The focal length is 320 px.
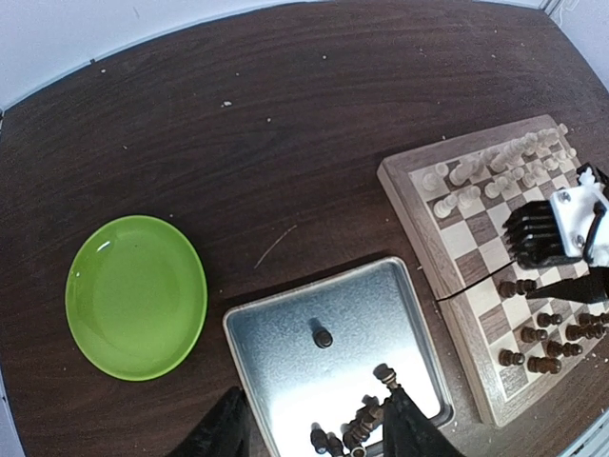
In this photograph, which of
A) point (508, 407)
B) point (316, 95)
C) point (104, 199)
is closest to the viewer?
point (508, 407)

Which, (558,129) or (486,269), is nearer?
(486,269)

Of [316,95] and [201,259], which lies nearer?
[201,259]

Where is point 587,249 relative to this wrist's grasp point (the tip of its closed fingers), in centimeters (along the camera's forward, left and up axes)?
(3.0, -14.0, 4.6)

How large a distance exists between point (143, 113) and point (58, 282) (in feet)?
0.705

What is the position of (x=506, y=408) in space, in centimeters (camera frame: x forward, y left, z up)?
(23.6, -18.4, -16.2)

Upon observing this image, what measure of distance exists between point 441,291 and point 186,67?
39.2cm

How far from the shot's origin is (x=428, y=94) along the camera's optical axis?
0.359m

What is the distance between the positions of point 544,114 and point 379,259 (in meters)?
0.364

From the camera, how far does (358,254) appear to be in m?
0.295

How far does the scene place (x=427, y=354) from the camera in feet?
0.890

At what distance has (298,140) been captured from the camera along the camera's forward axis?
32.6 centimetres

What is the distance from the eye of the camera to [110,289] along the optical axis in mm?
263

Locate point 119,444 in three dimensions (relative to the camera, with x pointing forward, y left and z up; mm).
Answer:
(227, 187, -200)

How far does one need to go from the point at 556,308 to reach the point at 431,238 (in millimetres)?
167

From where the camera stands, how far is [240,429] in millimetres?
83

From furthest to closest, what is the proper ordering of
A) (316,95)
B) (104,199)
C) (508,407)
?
(316,95) → (104,199) → (508,407)

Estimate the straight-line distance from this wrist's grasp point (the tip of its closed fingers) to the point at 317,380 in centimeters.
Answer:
18.1

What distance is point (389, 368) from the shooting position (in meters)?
0.260

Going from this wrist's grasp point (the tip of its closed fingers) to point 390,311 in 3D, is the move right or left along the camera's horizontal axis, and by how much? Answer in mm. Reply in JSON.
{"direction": "right", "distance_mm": 69}

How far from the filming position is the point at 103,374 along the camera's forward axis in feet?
0.804

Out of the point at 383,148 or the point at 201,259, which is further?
the point at 383,148

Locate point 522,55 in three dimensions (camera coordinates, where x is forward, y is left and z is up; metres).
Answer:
(0.412, -0.363, 0.314)

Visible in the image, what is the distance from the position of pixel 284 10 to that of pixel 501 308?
475mm

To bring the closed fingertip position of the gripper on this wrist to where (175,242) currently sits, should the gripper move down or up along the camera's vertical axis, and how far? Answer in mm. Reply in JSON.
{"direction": "up", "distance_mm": 48}

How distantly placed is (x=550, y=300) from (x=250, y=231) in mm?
315

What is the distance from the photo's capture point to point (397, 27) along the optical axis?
0.397 m
